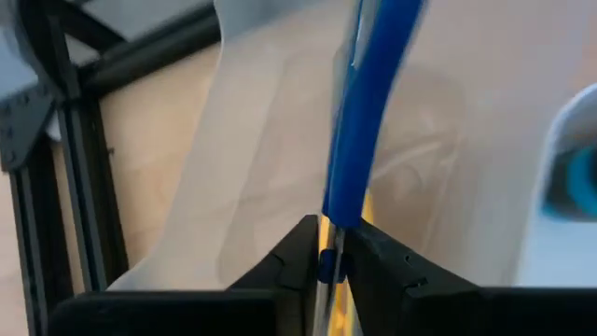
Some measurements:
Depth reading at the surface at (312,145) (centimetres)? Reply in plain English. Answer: The camera's distance to the surface at (312,145) comes out to 19.4cm.
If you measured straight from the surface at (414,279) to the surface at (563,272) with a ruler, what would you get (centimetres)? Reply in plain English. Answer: In the real scene, the surface at (414,279) and the surface at (563,272) are separated by 14.2cm, point to point.
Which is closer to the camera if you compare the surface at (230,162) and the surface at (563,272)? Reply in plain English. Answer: Between the surface at (230,162) and the surface at (563,272), the lens is nearest to the surface at (563,272).
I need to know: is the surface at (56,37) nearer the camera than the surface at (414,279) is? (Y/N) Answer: N
